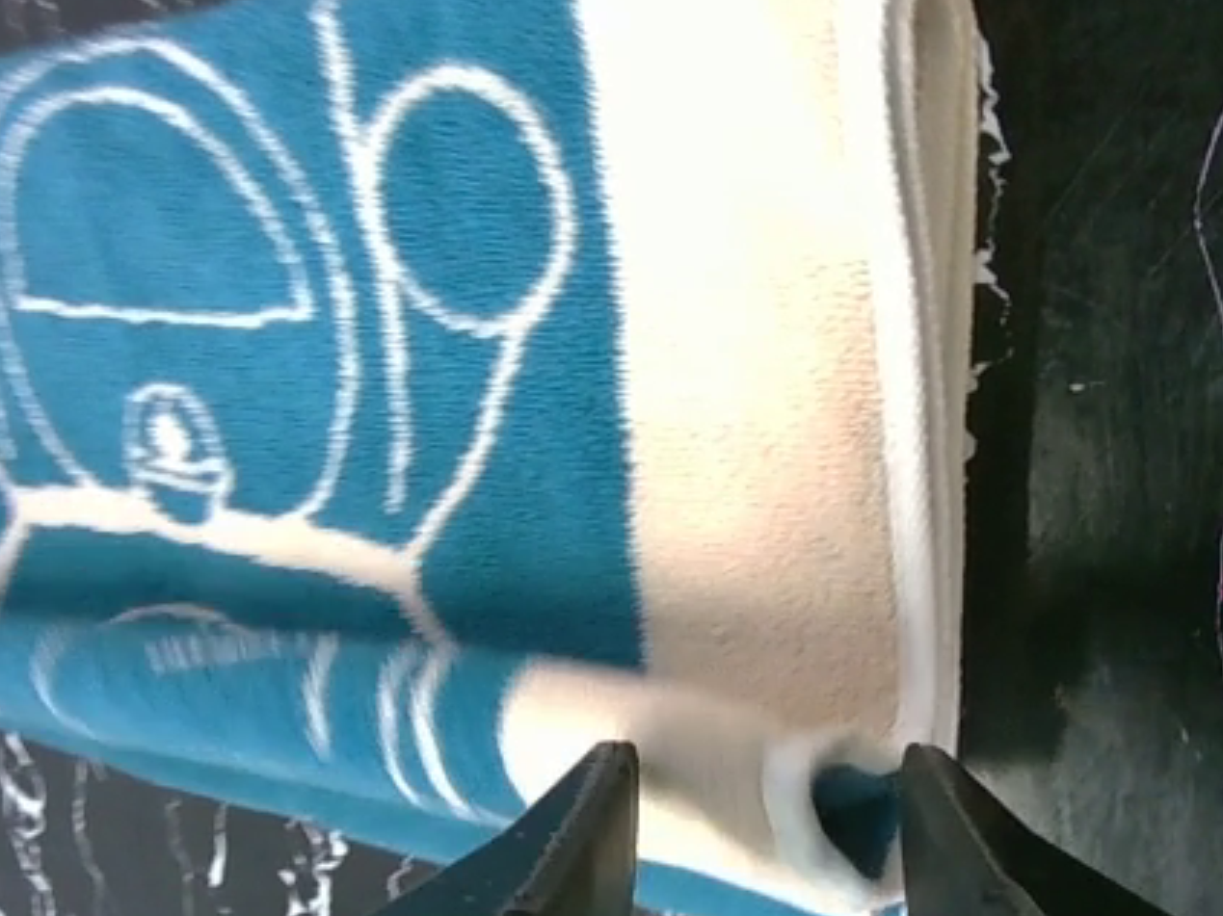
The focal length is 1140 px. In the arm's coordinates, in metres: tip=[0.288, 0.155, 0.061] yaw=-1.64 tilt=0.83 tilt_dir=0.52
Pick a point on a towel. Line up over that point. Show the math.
Towel: pixel (406, 382)
Where the gripper would land: (792, 758)
Gap right in the picture ≈ -0.096 m
Gap up in the picture ≈ 0.051 m
Picture right, in the arm's axes = (cos(yaw), sin(yaw)) = (cos(-1.64), sin(-1.64)) = (-0.069, -0.998)
Picture up, in the arm's axes = (-sin(yaw), cos(yaw)) = (0.998, -0.069)
Move = gap right × picture right + gap up × picture up = -0.096 × (-0.069, -0.998) + 0.051 × (0.998, -0.069) = (0.058, 0.092) m
New position = tip + move = (0.288, 0.155) + (0.058, 0.092) = (0.346, 0.247) m
Length of the move = √(0.058² + 0.092²) = 0.109 m
Lined up before the move (within 0.02 m)? 0.109 ≥ 0.02, so no
